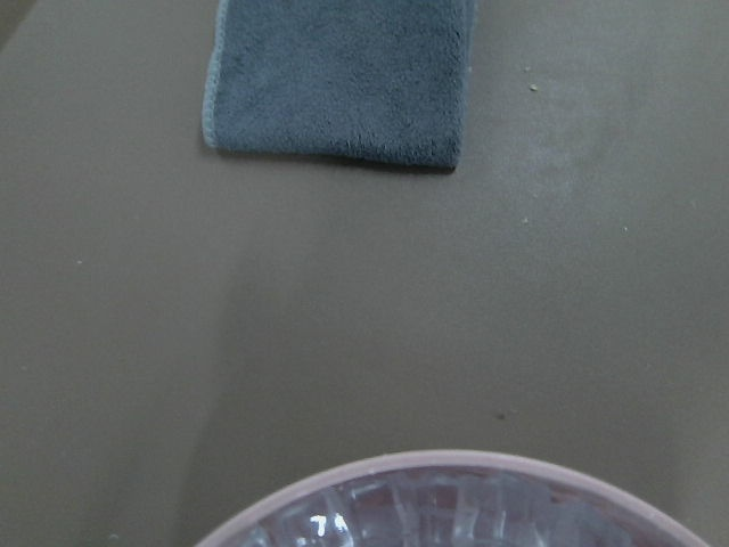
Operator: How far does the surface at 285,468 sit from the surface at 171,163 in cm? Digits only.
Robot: 15.3
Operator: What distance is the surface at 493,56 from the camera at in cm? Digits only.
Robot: 26.5
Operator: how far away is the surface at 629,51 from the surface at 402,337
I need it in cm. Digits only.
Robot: 18.5
